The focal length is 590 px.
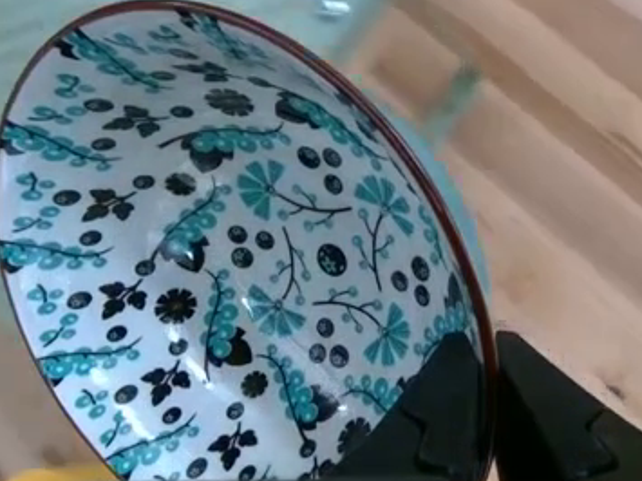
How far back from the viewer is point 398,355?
14.0cm

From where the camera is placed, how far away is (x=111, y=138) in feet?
0.497

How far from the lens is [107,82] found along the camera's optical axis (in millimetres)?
140

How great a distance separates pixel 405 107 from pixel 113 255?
243mm

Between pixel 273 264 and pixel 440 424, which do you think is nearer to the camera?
pixel 440 424

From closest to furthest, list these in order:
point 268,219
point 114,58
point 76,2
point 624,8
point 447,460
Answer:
point 447,460 < point 114,58 < point 268,219 < point 76,2 < point 624,8

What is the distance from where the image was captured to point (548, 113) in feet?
1.055

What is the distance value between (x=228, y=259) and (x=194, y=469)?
0.054 m

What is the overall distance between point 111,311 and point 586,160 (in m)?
0.259

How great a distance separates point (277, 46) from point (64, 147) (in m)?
0.072

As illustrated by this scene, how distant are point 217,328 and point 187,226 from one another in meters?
0.028

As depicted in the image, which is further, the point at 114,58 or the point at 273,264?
the point at 273,264

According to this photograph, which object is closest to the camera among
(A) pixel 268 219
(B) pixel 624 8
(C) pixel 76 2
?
(A) pixel 268 219

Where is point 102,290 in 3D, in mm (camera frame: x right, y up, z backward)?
(-55, -13, -163)

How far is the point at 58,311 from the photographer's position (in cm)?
15.9

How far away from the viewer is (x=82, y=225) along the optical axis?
160 millimetres

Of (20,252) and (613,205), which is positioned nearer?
(20,252)

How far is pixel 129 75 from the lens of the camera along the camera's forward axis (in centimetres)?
13.8

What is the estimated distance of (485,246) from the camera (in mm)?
340

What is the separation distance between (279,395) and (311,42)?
132 mm

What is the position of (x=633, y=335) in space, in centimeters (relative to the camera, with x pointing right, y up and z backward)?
(17.2, -5.3, -29.8)

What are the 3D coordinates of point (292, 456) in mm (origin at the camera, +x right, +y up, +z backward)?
(-7, -56, -153)

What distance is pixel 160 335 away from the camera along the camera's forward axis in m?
0.165
